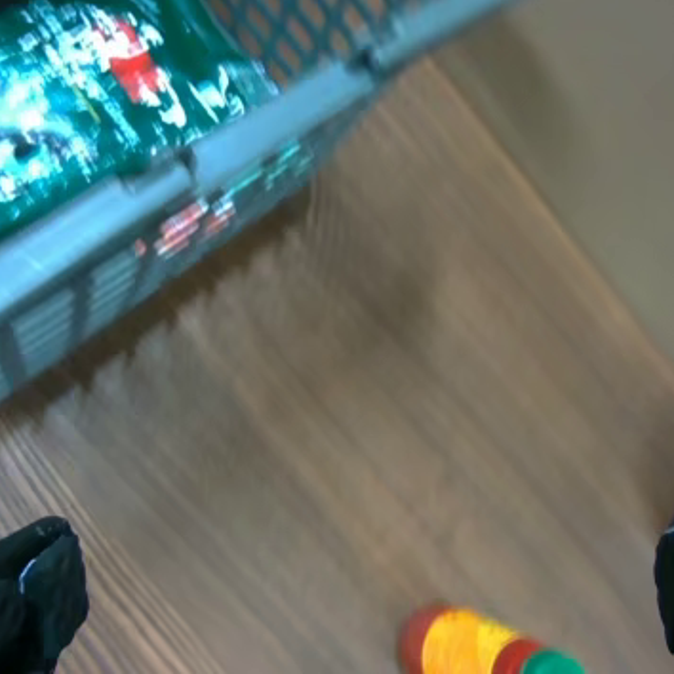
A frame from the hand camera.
Suppose I mirror this picture across its horizontal axis. Would the bottle at (x=452, y=642) then appear on the right or left?
right
With pixel x increasing to the right, is the image centre's x minus the bottle at (x=452, y=642)'s x-coordinate negative or positive?
negative
